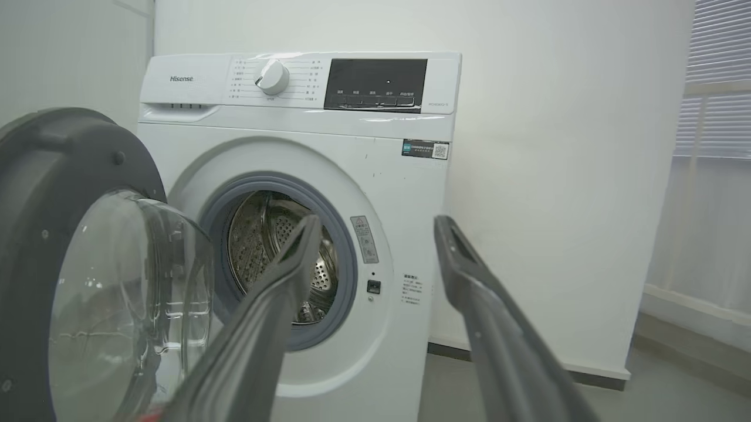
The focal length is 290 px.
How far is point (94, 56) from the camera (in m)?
1.035
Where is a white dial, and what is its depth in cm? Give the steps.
Position in the image: (272, 77)
Endpoints: (261, 89), (284, 66)
Size in pixels = sqrt((284 - 261)^2 + (89 - 66)^2) = 33 px
Real size ≈ 5.2 cm
Distance = focal length * real size / size in pixels = 290 * 5.2 / 33 = 45.7 cm
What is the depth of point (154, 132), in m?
0.547
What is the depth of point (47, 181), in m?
0.253
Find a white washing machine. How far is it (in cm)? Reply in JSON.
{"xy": [288, 135], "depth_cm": 47.8}
